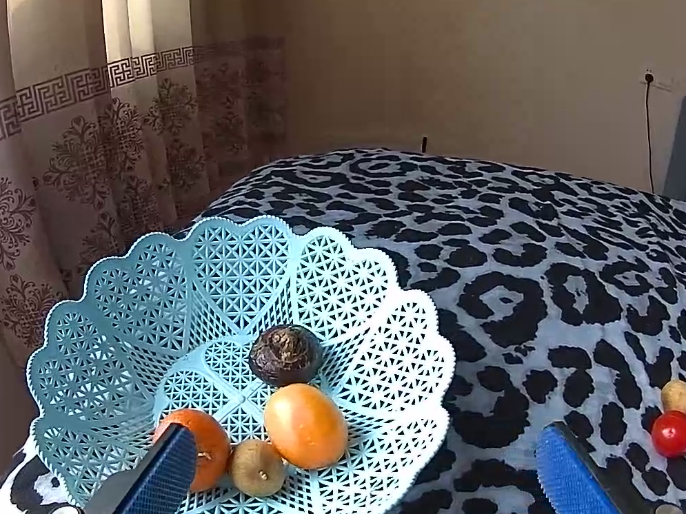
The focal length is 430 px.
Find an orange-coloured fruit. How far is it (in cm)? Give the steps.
Pixel: (307, 430)
Edges: (276, 391), (334, 462)
Span in the image = sqrt((334 - 276)**2 + (462 - 391)**2) = 92 px
True span ~ 4.4 cm
Distance = focal length * true span / span in the image = 430 * 4.4 / 92 = 20.6 cm
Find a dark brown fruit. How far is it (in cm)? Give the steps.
Pixel: (285, 356)
Edges: (248, 359), (321, 351)
Span in the image = sqrt((321 - 248)**2 + (359 - 351)**2) = 73 px
True span ~ 4.2 cm
Distance = focal length * true span / span in the image = 430 * 4.2 / 73 = 24.7 cm
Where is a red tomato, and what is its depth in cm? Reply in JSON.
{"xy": [671, 430], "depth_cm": 19.7}
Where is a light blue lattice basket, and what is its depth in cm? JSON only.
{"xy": [158, 334], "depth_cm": 24.7}
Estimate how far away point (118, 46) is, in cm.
55.7
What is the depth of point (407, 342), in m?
0.24
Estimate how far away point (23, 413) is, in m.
0.54
